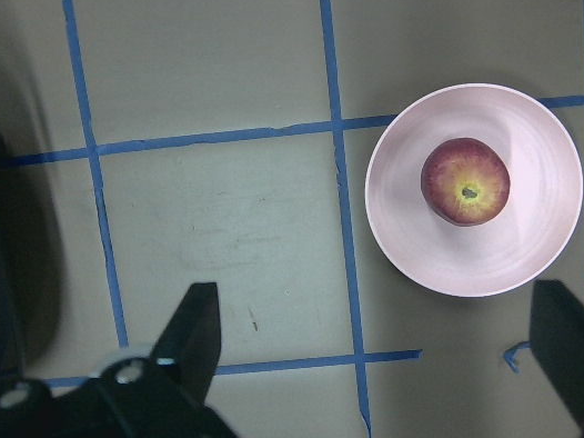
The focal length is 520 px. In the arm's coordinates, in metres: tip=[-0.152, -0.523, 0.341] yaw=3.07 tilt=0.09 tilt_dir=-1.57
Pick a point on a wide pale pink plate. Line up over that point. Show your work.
Wide pale pink plate: at (486, 259)
Where the gripper would land: (359, 168)
Error right in the picture: about 0.122 m
Error up in the picture: about -0.091 m
Picture right, in the arm's axes = (cos(yaw), sin(yaw)) = (cos(3.07), sin(3.07)) = (-0.997, 0.072)
Picture up, in the arm's axes = (-sin(yaw), cos(yaw)) = (-0.072, -0.997)
Move = error right * picture right + error up * picture up = 0.122 * (-0.997, 0.072) + (-0.091) * (-0.072, -0.997) = (-0.115, 0.100) m
New position = tip + move = (-0.152, -0.523) + (-0.115, 0.100) = (-0.267, -0.423) m
Distance to move = sqrt((-0.115)^2 + 0.100^2) = 0.152 m
Lined up before the move (within 0.02 m)? 0.152 >= 0.02, so no
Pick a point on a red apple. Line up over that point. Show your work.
Red apple: at (464, 173)
Where the gripper would land: (359, 168)
Error right in the picture: about 0.085 m
Error up in the picture: about 0.002 m
Picture right, in the arm's axes = (cos(yaw), sin(yaw)) = (cos(3.07), sin(3.07)) = (-0.997, 0.072)
Picture up, in the arm's axes = (-sin(yaw), cos(yaw)) = (-0.072, -0.997)
Move = error right * picture right + error up * picture up = 0.085 * (-0.997, 0.072) + 0.002 * (-0.072, -0.997) = (-0.085, 0.004) m
New position = tip + move = (-0.152, -0.523) + (-0.085, 0.004) = (-0.237, -0.519) m
Distance to move = sqrt((-0.085)^2 + 0.004^2) = 0.085 m
Lined up before the move (within 0.02 m)? 0.085 >= 0.02, so no
